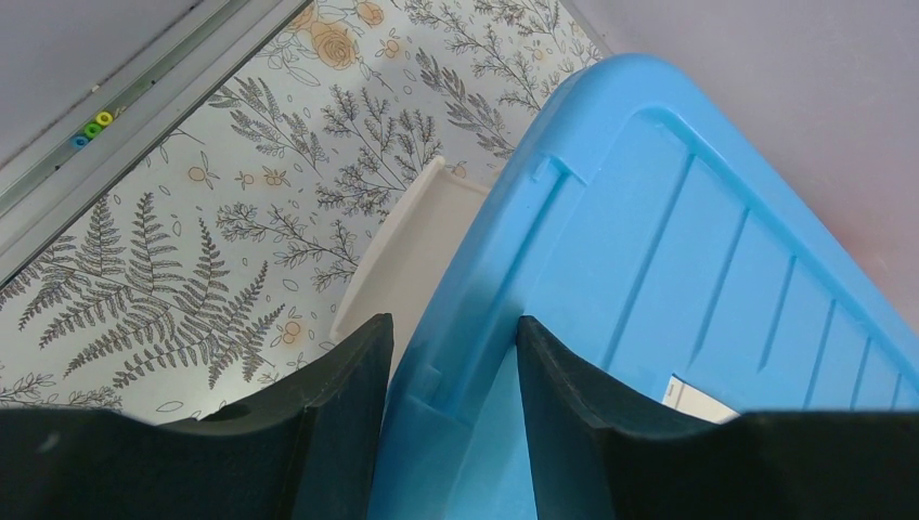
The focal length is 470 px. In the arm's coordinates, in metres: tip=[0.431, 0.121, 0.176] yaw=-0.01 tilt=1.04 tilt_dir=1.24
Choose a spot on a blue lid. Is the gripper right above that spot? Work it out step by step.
Blue lid: pixel (646, 238)
Spot straight below the gripper: (455, 323)
Error right in the picture ≈ 0.075 m
Error up in the picture ≈ 0.032 m
Picture right, in the arm's axes = (cos(yaw), sin(yaw)) = (cos(-0.01), sin(-0.01)) = (1.000, -0.010)
Picture up, in the arm's axes = (-sin(yaw), cos(yaw)) = (0.010, 1.000)
Move = error right * picture right + error up * picture up = 0.075 * (1.000, -0.010) + 0.032 * (0.010, 1.000) = (0.075, 0.031) m
Target = tip + move = (0.431, 0.121) + (0.075, 0.031) = (0.506, 0.152) m
Distance to move = sqrt(0.075^2 + 0.031^2) = 0.081 m
Lined up (within 0.02 m)? 0.081 >= 0.02, so no
